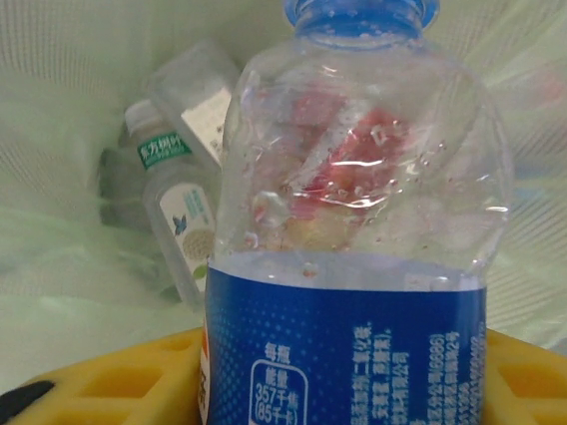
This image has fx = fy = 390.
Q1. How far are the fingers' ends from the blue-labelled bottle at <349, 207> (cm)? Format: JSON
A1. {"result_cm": 4.6}

